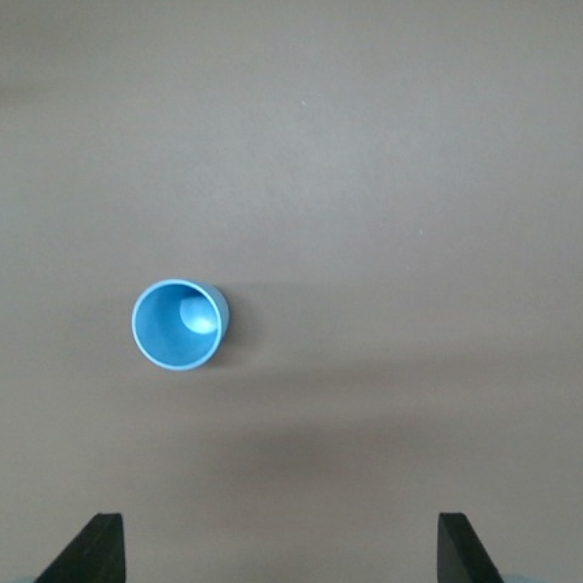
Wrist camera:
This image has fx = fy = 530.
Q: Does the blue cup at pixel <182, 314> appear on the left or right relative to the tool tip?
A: left
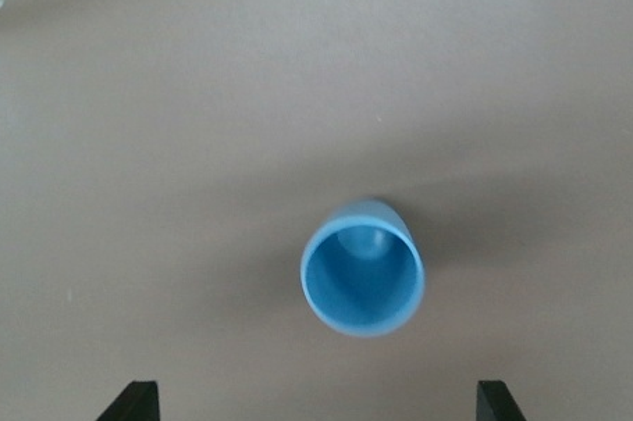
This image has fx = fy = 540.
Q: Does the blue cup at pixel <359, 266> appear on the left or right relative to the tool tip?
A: right
